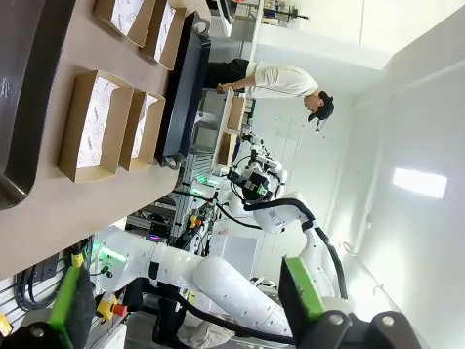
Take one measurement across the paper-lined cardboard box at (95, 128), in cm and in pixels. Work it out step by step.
Actual size ≈ 16.2 cm
Edges: (84, 180), (107, 72)
Size in the image = √((107 - 84)² + (180 - 72)²) = 110 px
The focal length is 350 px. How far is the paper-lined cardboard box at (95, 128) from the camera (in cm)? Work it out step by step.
Depth = focal length · actual size / size in the image = 350 · 16.2 / 110 = 51.5 cm
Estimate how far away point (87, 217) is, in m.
0.558
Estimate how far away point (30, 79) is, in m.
0.327
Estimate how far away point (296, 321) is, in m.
0.111
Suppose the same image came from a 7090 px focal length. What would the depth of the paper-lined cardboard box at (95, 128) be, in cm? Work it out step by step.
Depth = focal length · actual size / size in the image = 7090 · 16.2 / 110 = 1044.2 cm
